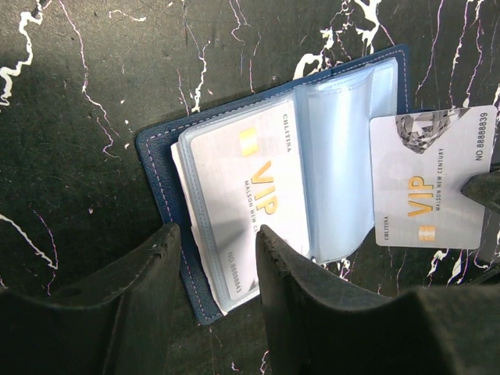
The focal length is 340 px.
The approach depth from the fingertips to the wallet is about 2.2 inches.
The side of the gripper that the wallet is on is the right.
